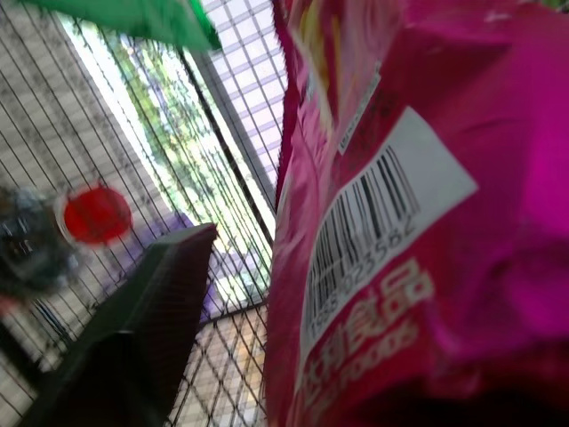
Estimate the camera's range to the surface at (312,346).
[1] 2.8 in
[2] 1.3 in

[1]

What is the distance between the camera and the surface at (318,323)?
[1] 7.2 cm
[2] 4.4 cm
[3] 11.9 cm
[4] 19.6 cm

[1]

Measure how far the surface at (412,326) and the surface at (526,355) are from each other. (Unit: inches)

0.6 in

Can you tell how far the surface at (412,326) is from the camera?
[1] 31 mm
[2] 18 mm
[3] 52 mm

[3]

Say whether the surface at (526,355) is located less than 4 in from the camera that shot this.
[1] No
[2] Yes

[2]

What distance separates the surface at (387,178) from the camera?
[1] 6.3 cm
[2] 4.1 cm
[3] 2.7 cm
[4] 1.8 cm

[1]

